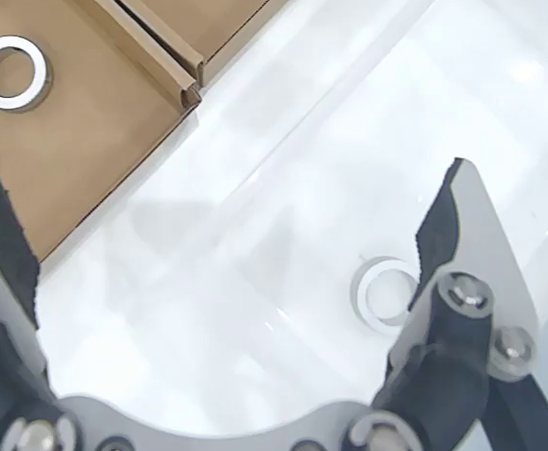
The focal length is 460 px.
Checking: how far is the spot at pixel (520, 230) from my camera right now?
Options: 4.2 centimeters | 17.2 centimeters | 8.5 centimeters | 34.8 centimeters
34.8 centimeters
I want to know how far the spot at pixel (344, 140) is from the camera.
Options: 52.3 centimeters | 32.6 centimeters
32.6 centimeters
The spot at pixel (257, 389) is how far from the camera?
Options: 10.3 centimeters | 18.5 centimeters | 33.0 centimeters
33.0 centimeters
